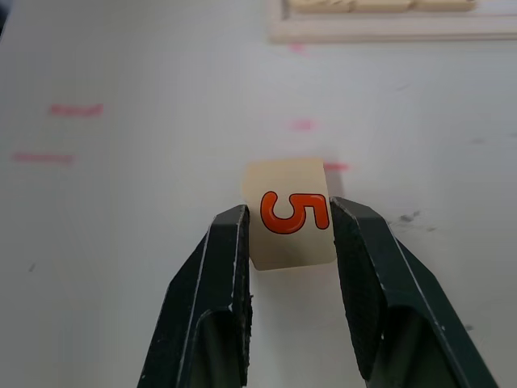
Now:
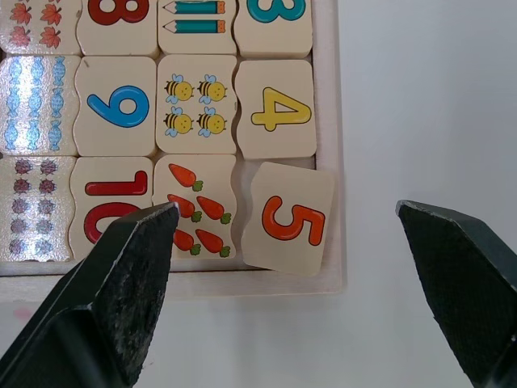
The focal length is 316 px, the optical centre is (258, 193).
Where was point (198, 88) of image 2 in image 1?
out of view
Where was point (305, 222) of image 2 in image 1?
moved
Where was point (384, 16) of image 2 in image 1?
out of view
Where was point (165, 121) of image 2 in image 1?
out of view
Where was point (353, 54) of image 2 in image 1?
out of view
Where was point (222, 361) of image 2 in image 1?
[479, 83]
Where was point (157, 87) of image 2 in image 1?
out of view
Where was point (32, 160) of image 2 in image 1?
out of view
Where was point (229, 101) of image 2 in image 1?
out of view
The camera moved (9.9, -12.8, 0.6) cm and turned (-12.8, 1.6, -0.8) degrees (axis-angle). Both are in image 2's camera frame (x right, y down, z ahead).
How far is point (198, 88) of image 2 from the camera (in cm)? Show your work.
In image 1: out of view, so can't triangulate
Depth by eye ~ 10.9 cm
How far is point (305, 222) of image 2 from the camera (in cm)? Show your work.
In image 1: it moved, so can't triangulate
Depth by eye ~ 10.8 cm
